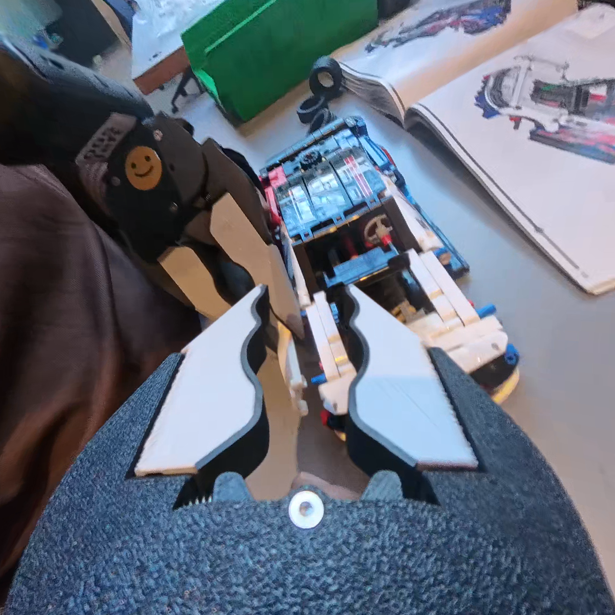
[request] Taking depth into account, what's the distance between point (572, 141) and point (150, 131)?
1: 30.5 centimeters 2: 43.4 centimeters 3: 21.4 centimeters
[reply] 1
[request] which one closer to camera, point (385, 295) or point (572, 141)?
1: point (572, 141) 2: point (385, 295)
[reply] 2
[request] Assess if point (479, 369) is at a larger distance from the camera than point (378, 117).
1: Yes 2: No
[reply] 2
